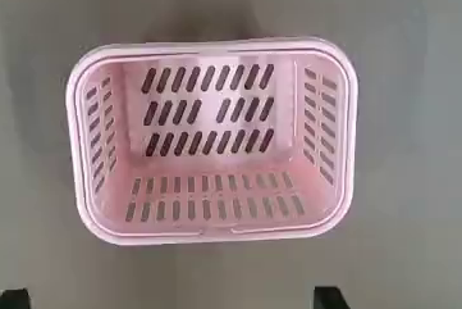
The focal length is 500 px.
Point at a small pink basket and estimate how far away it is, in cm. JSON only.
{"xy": [206, 141], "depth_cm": 63.3}
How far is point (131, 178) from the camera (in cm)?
61.6
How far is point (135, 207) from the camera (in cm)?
55.5
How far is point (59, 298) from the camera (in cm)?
68.7
